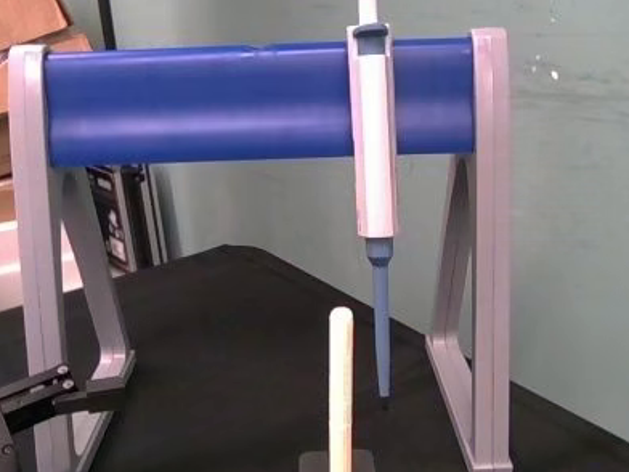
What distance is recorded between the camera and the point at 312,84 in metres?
0.38

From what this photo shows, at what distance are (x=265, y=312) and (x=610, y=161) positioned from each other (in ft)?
1.32

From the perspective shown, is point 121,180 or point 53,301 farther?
point 121,180

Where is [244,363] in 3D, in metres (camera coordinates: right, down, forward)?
(-0.061, 0.111, 0.548)

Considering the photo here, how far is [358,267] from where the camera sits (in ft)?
3.57

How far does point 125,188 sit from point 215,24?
1.701 feet

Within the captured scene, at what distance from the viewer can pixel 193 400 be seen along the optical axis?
50.0cm

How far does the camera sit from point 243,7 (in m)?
1.15

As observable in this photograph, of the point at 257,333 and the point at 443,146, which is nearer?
the point at 443,146

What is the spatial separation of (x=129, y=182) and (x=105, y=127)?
4.049ft

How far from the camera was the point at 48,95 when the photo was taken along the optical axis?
1.222 ft

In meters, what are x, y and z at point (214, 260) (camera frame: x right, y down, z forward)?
(-0.120, 0.030, 0.753)

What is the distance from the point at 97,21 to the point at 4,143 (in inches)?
17.12

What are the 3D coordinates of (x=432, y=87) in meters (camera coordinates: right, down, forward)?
(0.070, -0.088, 0.378)

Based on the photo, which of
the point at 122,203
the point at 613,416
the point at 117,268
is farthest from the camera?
the point at 117,268

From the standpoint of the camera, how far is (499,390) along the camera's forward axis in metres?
0.40

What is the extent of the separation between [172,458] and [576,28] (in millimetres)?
583

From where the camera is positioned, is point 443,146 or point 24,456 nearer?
point 443,146

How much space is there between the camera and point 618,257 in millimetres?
706

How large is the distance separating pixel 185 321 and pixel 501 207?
1.150 feet

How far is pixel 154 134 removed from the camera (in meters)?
0.38

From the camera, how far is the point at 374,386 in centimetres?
51.2

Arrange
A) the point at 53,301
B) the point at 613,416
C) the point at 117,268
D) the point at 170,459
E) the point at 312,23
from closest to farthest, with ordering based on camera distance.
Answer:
the point at 53,301 → the point at 170,459 → the point at 613,416 → the point at 312,23 → the point at 117,268
